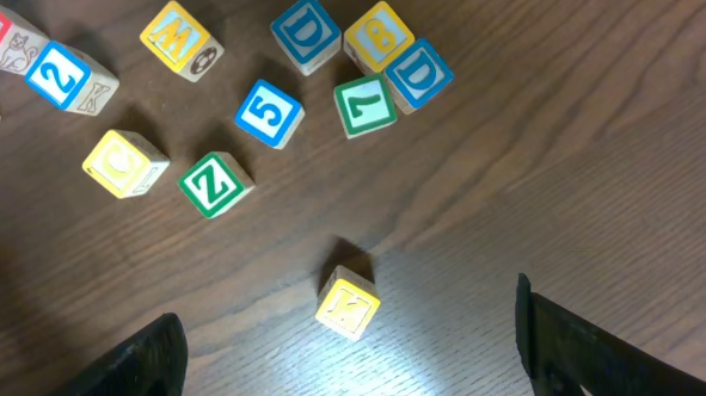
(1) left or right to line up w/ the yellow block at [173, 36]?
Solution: left
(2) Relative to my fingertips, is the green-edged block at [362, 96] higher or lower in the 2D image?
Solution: higher
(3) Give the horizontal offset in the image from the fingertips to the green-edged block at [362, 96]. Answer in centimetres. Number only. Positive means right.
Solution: 1.3
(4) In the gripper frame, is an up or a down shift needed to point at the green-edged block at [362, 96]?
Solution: up
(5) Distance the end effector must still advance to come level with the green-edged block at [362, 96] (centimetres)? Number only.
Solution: 15.8
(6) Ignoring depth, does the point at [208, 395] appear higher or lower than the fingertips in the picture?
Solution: lower
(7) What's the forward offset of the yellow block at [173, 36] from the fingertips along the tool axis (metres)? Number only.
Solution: 0.165
